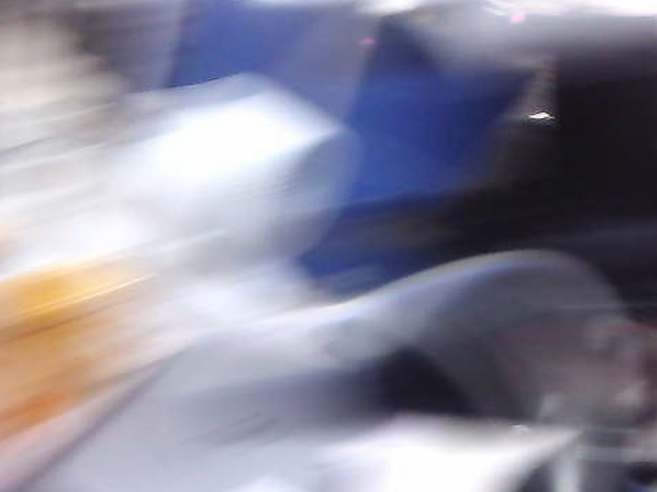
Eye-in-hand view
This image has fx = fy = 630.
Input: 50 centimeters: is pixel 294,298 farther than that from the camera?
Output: yes
